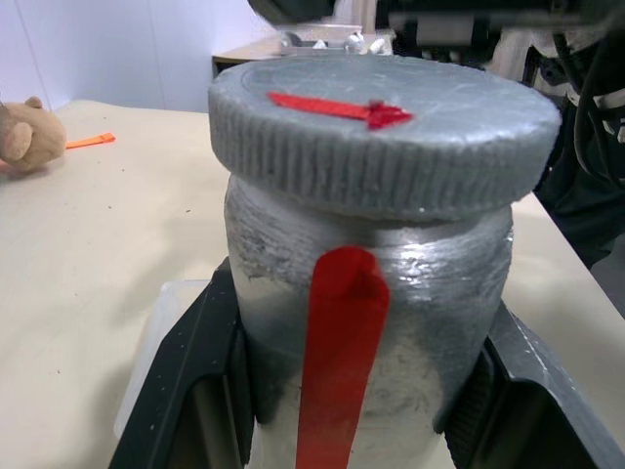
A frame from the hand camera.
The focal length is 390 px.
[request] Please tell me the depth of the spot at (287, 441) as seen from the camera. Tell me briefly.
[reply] Relative to the camera, the spot at (287, 441) sits at a depth of 69 mm.
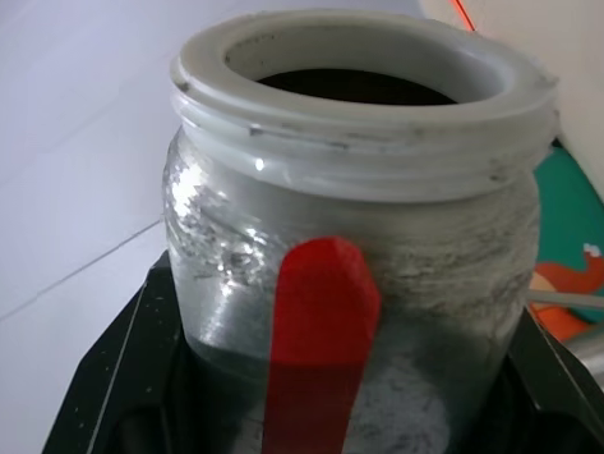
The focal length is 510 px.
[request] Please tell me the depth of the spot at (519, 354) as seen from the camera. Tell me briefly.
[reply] Relative to the camera, the spot at (519, 354) sits at a depth of 66 mm.
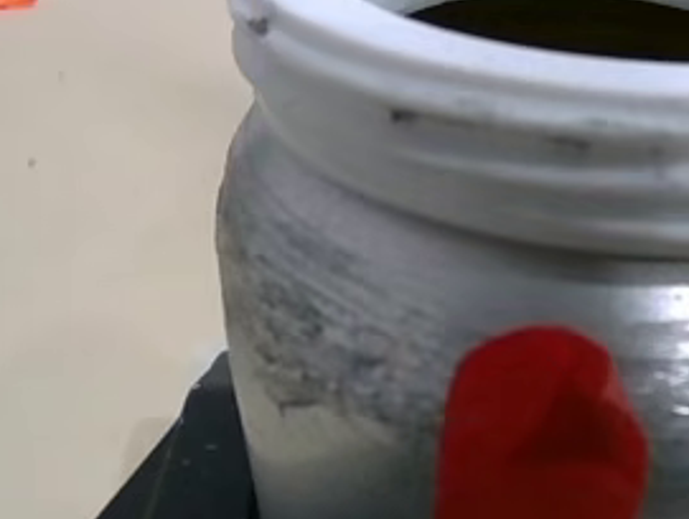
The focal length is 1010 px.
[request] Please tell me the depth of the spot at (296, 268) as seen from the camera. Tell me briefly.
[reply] Relative to the camera, the spot at (296, 268) sits at a depth of 58 mm.
